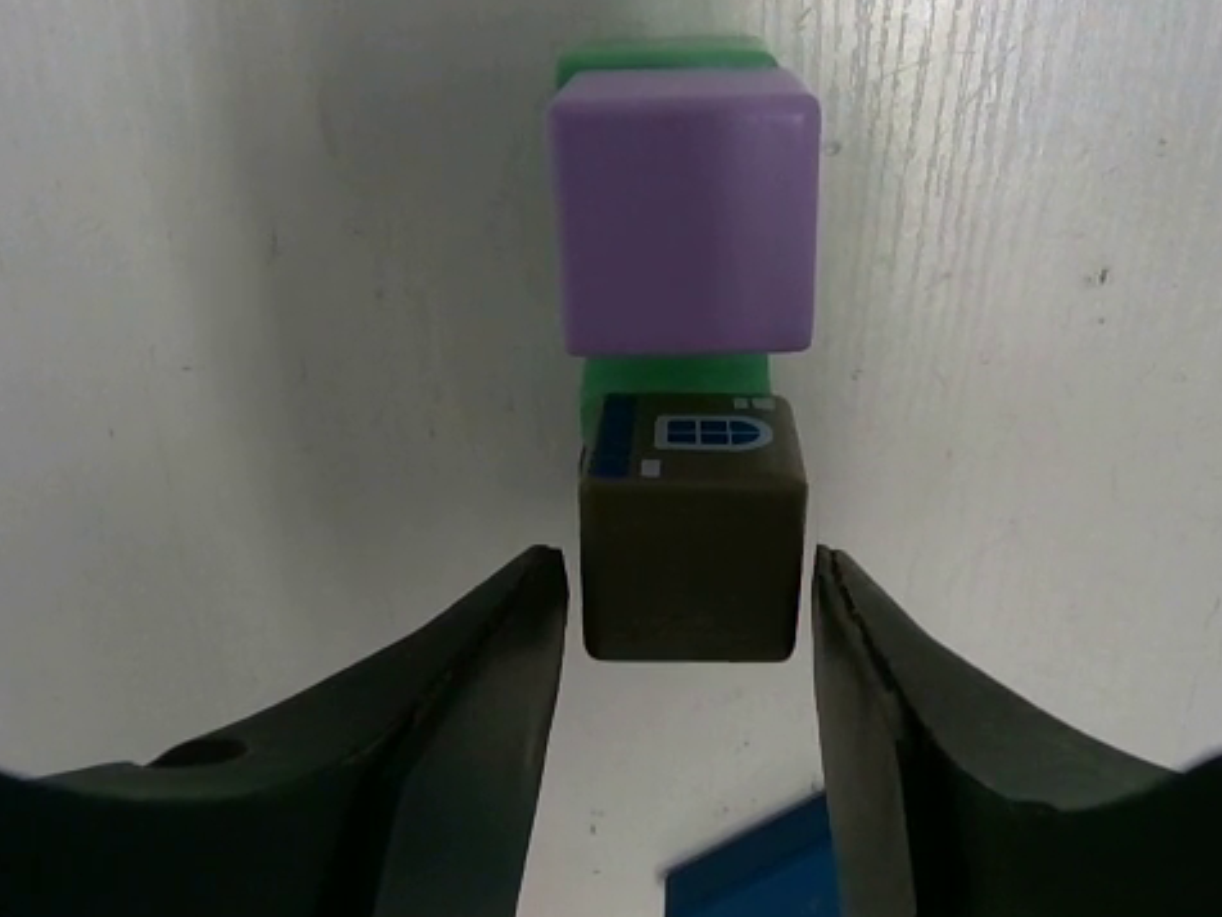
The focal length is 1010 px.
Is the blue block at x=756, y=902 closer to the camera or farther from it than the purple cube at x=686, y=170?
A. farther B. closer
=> A
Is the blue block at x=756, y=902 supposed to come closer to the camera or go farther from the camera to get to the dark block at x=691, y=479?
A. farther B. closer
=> B
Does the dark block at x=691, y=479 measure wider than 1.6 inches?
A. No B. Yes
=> A
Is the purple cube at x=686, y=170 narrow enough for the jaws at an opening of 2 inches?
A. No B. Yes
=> B
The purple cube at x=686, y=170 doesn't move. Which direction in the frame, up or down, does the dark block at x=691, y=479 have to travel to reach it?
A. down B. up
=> B
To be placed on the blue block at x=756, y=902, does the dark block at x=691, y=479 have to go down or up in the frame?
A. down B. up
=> A
